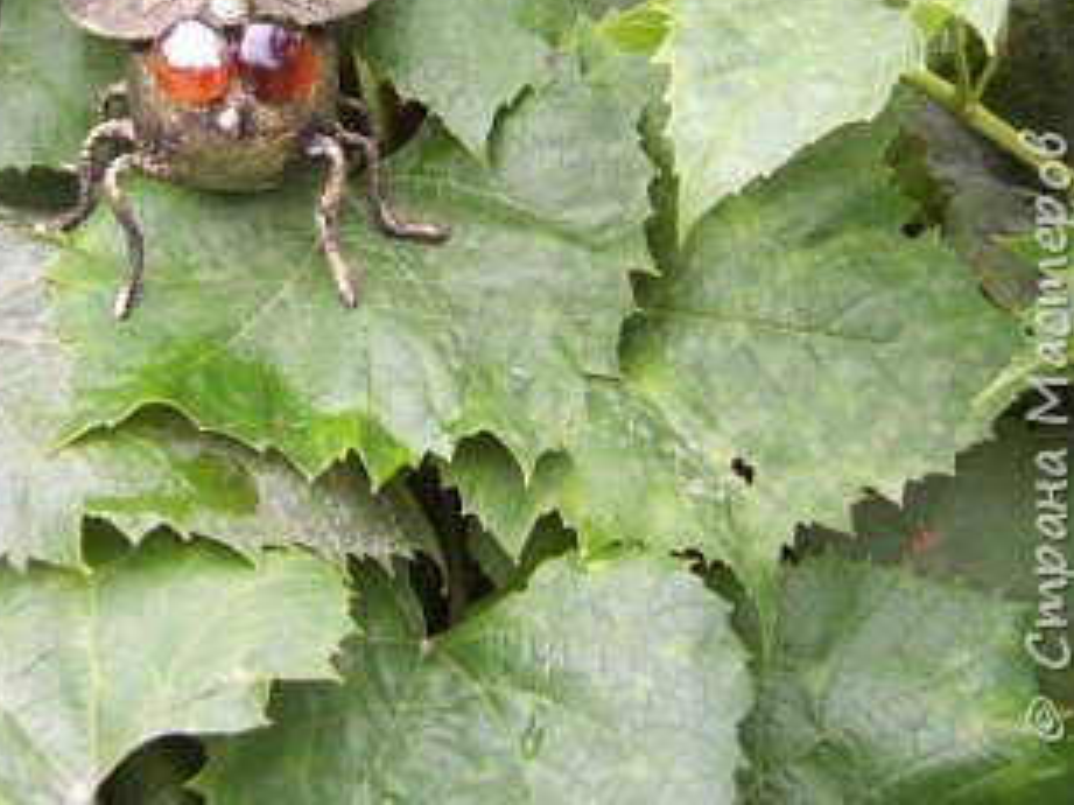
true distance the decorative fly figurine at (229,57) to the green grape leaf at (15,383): 69 mm
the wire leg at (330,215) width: 4 mm
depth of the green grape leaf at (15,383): 519 mm
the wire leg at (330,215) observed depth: 537 mm
